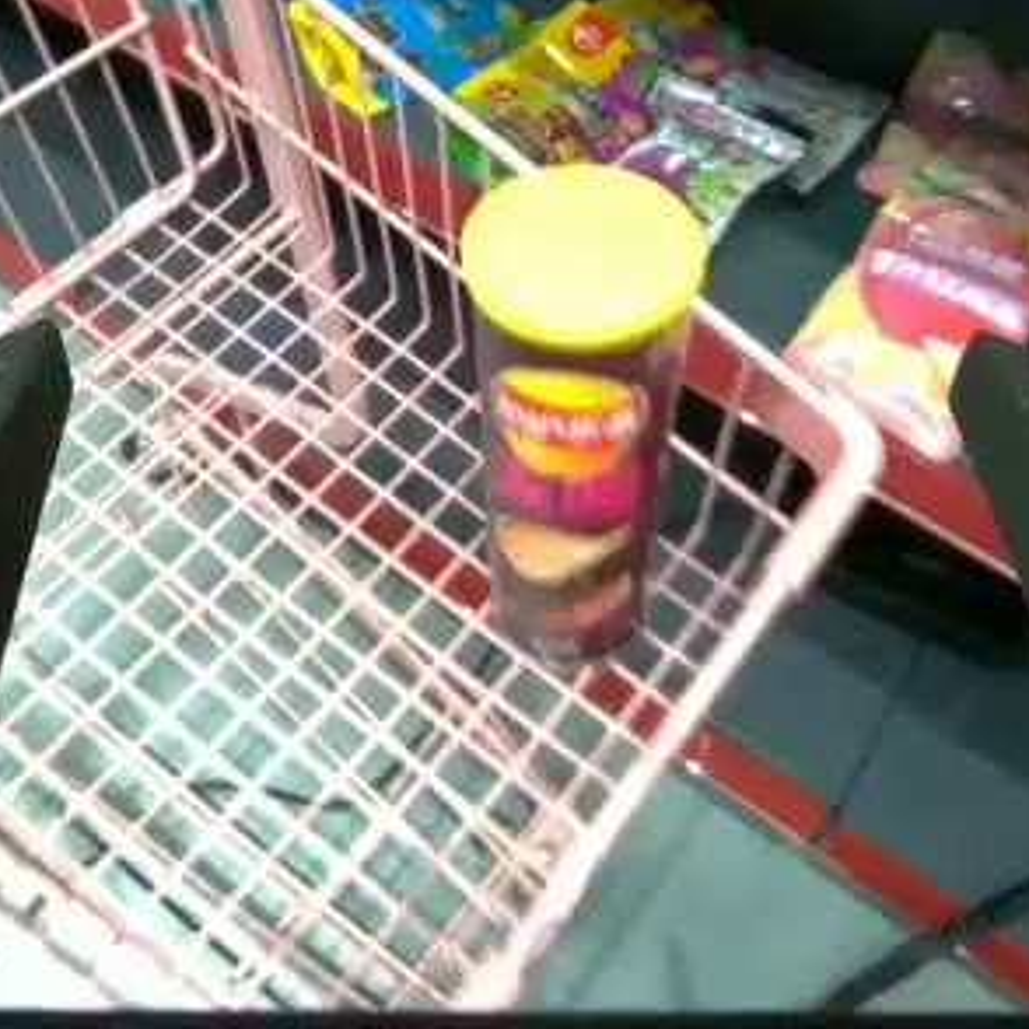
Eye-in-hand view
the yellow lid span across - 2.7 inches
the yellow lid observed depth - 12.9 inches
